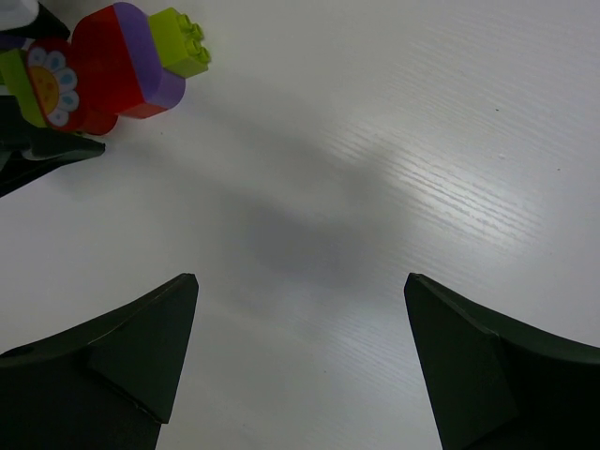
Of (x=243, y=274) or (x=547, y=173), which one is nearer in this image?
(x=547, y=173)

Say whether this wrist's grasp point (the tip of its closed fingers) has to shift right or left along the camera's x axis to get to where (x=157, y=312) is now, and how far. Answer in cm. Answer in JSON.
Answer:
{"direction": "left", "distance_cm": 4.2}

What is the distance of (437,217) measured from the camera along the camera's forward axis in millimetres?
248

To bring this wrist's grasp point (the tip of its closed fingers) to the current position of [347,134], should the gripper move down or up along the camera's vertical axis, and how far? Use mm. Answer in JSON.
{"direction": "up", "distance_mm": 86}

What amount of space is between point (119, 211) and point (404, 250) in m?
0.218

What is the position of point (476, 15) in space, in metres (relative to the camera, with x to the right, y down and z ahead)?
(0.105, -0.132, 0.225)

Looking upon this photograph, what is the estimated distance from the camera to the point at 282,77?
0.250 metres

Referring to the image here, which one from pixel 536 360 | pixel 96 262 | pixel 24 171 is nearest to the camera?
pixel 536 360

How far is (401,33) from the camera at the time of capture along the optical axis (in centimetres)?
23.4

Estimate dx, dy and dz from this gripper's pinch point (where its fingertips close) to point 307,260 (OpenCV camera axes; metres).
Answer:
(0.003, 0.001, 0.118)

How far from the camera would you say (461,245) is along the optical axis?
0.813 feet

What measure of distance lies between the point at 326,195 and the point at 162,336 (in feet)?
0.543

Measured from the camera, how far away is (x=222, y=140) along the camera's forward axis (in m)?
0.264

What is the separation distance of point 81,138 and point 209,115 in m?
0.083

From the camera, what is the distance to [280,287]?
0.898ft

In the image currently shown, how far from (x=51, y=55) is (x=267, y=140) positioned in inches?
6.01

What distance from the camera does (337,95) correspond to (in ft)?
0.808

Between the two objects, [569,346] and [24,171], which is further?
[24,171]

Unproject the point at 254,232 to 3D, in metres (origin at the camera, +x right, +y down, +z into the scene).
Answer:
(-0.038, 0.003, 0.271)

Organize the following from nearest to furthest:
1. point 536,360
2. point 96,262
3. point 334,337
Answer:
point 536,360 < point 334,337 < point 96,262

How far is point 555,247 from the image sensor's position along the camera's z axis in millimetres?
238

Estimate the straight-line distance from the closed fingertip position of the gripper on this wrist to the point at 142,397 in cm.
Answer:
6.9

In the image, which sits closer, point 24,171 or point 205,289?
point 24,171

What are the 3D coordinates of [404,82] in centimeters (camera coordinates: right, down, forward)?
(6.3, -9.5, 23.8)

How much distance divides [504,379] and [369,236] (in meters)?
0.182

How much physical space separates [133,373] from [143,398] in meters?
0.011

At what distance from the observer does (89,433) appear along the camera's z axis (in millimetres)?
75
